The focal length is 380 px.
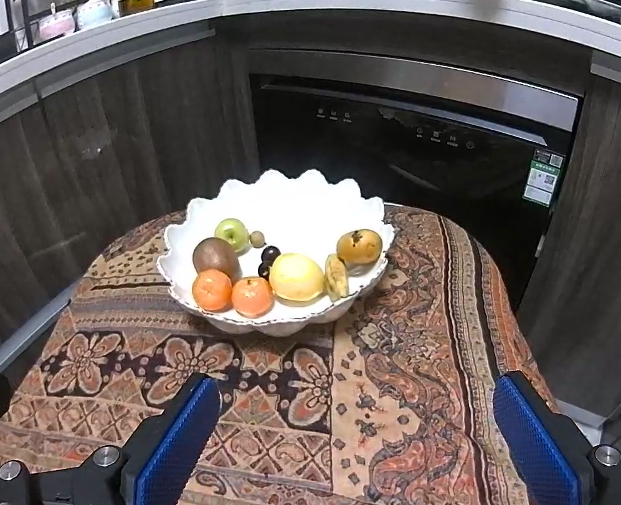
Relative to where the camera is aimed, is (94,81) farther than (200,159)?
No

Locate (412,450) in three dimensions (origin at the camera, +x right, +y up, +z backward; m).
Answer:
(0.084, -0.171, -0.293)

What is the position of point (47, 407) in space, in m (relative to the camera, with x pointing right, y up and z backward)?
(-0.310, -0.169, -0.339)

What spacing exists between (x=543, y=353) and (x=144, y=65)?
0.91 metres

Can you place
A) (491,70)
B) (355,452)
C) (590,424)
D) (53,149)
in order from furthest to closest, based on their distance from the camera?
(590,424)
(53,149)
(491,70)
(355,452)

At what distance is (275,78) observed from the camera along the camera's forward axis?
67.1 centimetres

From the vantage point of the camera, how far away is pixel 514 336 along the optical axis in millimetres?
386

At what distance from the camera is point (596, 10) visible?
0.44 m

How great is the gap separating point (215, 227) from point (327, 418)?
0.30 m

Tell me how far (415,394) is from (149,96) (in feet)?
2.00

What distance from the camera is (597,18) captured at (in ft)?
0.95

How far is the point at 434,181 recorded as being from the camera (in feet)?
1.96

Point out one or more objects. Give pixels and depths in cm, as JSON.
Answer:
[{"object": "white scalloped bowl", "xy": [314, 207], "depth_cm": 54.1}, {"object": "built-in dishwasher", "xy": [412, 139], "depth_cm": 57.7}, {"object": "patterned cloth", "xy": [350, 399], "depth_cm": 34.3}]

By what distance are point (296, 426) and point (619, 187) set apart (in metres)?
0.51

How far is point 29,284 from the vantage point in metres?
0.50

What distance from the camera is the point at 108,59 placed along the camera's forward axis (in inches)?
19.42

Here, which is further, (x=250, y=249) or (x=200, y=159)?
(x=200, y=159)

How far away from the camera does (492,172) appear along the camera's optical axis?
20.52 inches
